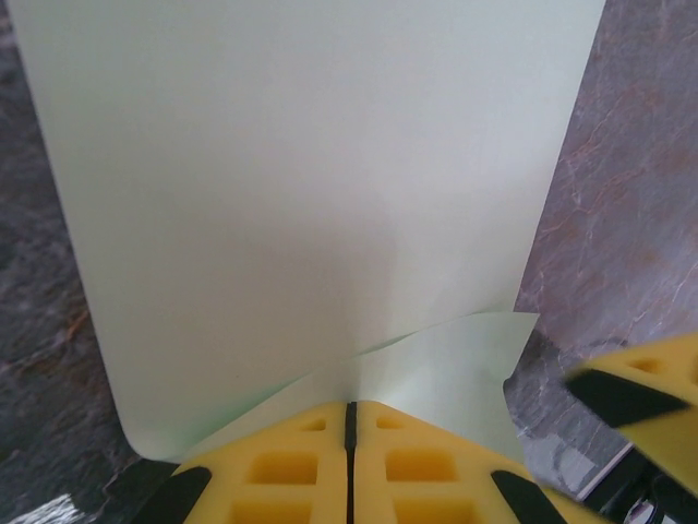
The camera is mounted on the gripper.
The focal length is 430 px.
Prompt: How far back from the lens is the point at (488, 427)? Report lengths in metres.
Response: Around 0.136 metres.

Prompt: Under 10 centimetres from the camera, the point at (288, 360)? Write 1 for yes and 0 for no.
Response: 1

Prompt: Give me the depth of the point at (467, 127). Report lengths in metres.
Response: About 0.081 metres.

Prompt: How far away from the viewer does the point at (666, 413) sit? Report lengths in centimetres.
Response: About 10.3 centimetres.

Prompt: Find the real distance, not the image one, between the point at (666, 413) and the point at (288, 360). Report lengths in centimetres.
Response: About 9.4 centimetres.

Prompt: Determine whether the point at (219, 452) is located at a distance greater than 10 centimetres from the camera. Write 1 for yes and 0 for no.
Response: 0

